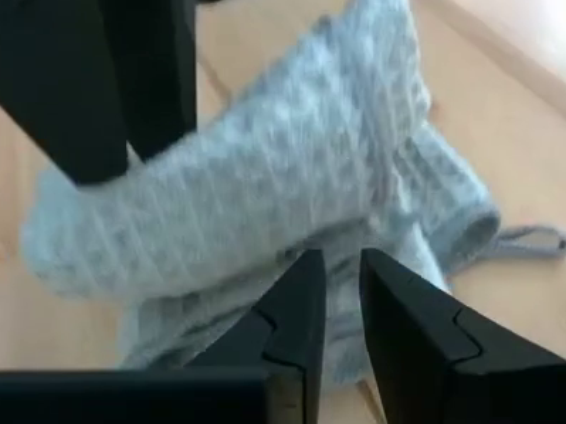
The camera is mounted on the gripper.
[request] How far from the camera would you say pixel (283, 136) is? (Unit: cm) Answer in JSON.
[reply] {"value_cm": 9.9}
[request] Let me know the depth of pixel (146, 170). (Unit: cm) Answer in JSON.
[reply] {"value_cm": 9.8}
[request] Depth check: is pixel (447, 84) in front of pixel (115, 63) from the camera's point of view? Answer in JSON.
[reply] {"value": false}
